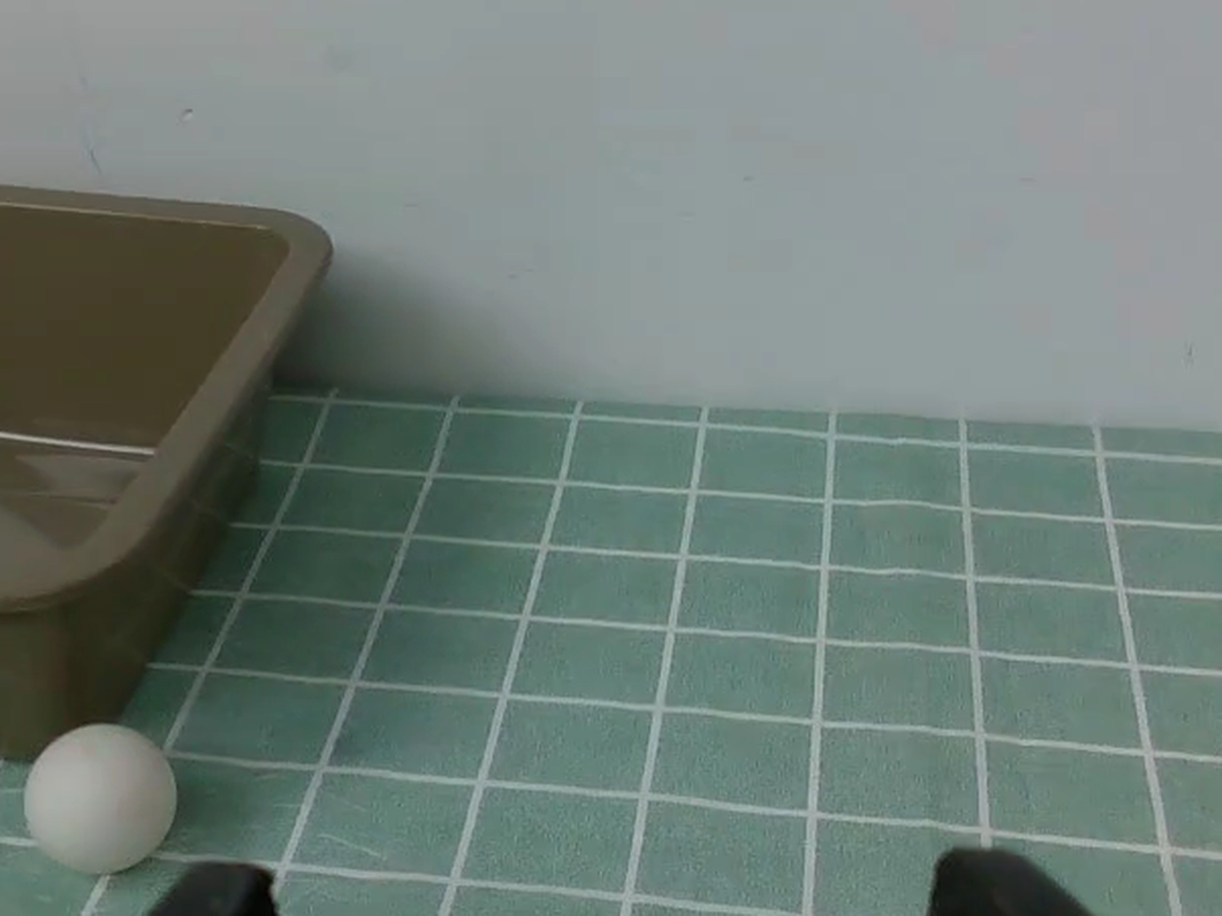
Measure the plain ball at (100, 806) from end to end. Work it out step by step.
Actual size ≈ 4.0 cm
Endpoints: (100, 724), (100, 874)
Size in the image = 874 − 724 = 150 px
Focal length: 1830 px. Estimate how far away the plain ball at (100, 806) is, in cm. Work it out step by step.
Depth = focal length × actual size / size in the image = 1830 × 4.0 / 150 = 48.8 cm
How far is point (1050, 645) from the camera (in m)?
0.580
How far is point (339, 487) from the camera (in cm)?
66.4
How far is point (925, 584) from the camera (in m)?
0.608
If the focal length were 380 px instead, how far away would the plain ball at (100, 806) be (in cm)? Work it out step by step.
Depth = focal length × actual size / size in the image = 380 × 4.0 / 150 = 10.1 cm
